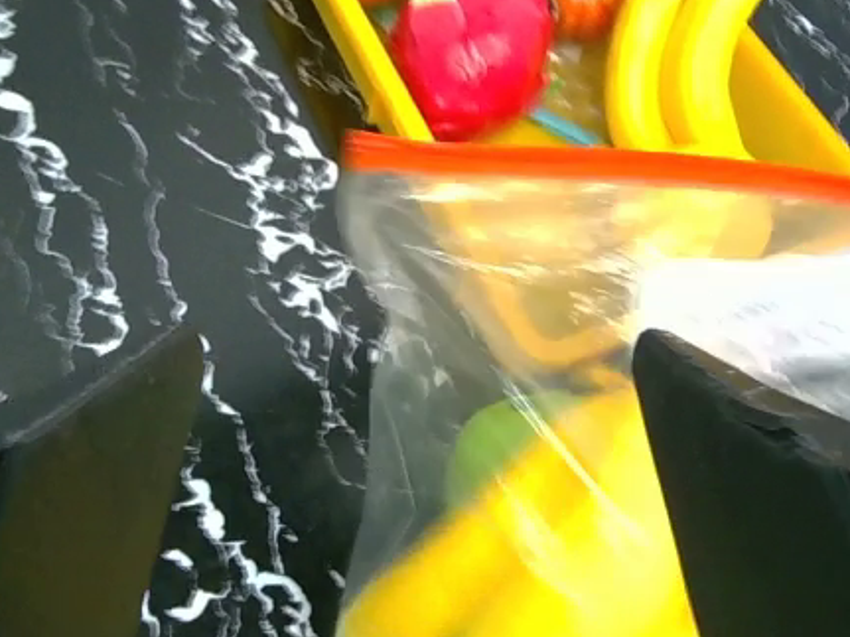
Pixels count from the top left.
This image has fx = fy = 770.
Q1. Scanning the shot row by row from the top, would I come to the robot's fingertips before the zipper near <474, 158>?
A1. no

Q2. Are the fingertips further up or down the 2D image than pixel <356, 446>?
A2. up

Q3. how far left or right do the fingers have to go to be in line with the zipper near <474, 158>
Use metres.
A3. right 0.019

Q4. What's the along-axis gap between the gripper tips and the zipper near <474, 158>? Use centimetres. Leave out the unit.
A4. 13.4

